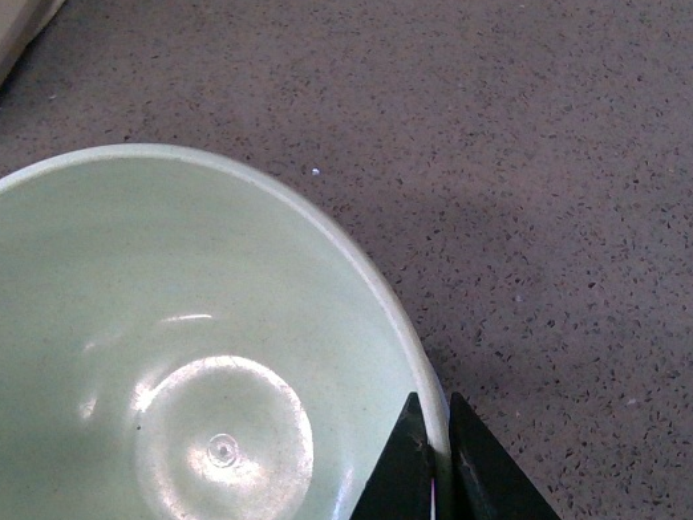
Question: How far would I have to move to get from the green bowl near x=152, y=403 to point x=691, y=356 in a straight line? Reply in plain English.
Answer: Looks like 0.186 metres.

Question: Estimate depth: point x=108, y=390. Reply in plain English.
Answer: It's roughly 0.150 metres from the lens.

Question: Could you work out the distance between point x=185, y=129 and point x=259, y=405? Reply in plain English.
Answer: Close to 0.151 metres.

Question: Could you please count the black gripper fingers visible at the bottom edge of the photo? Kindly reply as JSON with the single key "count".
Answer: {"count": 2}

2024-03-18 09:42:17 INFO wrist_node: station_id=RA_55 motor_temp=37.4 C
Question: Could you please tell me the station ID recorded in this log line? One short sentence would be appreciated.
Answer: The station ID is RA_55.

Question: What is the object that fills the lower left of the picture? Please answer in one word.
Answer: Bowl

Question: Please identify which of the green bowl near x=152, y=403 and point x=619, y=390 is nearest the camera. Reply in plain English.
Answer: the green bowl near x=152, y=403

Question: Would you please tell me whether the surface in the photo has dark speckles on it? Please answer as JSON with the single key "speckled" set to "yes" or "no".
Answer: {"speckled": "yes"}

